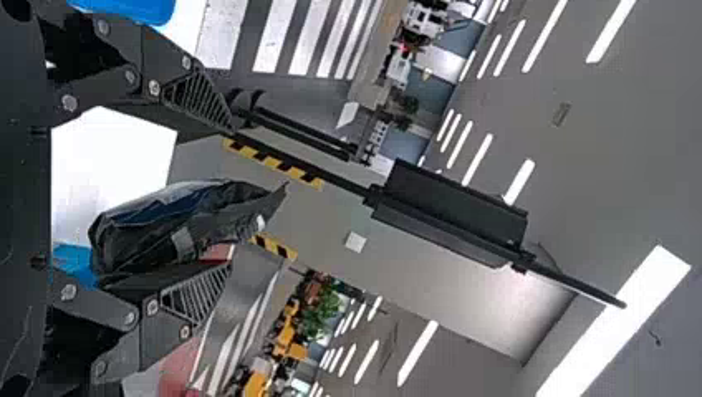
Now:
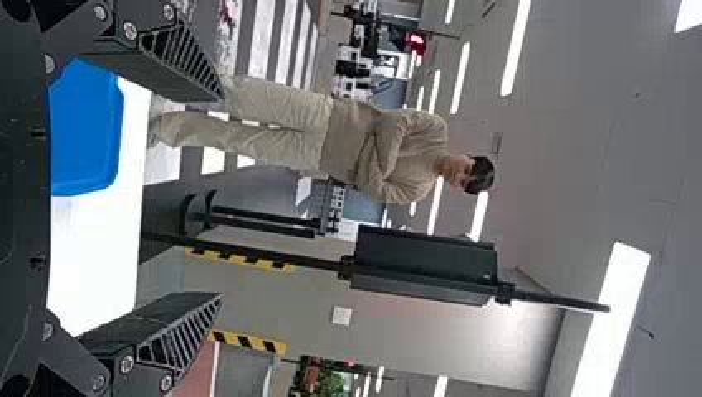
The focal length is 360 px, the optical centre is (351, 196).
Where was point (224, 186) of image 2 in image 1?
[271, 89]
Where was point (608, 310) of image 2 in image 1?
[624, 306]
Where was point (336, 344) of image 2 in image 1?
[344, 267]
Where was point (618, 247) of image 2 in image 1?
[658, 251]
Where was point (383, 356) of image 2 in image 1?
[384, 288]
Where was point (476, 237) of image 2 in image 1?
[510, 201]
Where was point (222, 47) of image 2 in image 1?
out of view
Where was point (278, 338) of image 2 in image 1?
[292, 246]
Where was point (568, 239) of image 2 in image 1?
[605, 229]
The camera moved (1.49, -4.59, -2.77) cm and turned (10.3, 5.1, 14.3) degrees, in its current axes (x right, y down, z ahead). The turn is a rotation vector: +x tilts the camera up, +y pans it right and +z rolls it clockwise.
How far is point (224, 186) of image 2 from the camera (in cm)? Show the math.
Match in image 1: (271, 89)
Lens distortion: small
Corrected for the turn = (271, 89) rotated by (-10.3, -5.1, -14.3) degrees = (224, 181)
Parallax in y = 181 - 186 = -5 px, too small to triangulate
Estimated depth ≈ 285.6 cm
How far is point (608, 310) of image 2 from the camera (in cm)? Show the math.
Match in image 1: (624, 306)
Lens distortion: small
Corrected for the turn = (624, 306) rotated by (-10.3, -5.1, -14.3) degrees = (616, 302)
Parallax in x = 616 - 608 = 8 px, too small to triangulate
Estimated depth ≈ 168.7 cm
